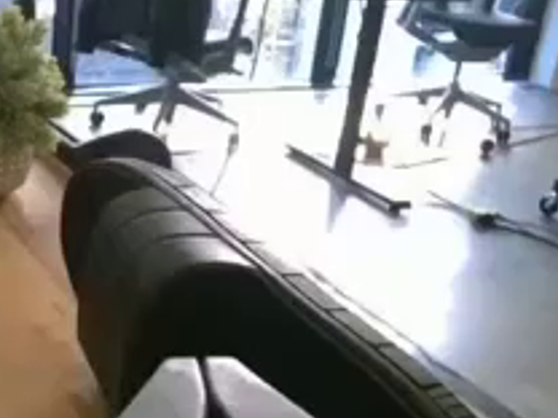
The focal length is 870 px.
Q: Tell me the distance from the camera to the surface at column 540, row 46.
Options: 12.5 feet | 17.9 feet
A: 17.9 feet
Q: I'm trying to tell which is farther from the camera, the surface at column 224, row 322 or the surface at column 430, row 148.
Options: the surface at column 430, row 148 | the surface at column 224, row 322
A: the surface at column 430, row 148
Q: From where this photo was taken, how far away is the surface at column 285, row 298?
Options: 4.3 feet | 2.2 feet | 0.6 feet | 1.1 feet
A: 1.1 feet
